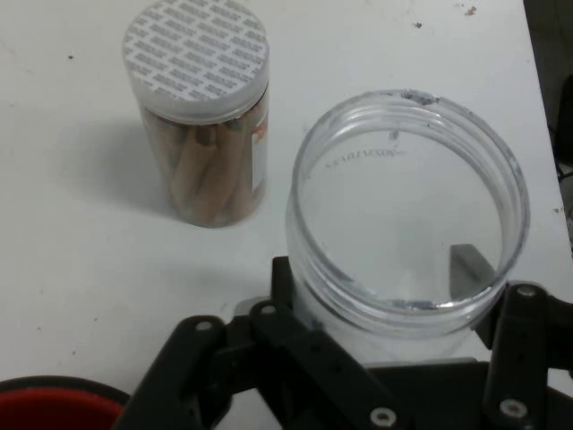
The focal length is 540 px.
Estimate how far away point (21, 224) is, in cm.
32.4
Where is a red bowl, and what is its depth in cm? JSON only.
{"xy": [37, 402], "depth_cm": 22.7}
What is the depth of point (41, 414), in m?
0.233
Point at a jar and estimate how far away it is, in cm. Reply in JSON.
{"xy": [195, 54], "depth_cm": 23.7}
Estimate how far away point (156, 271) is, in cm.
31.5
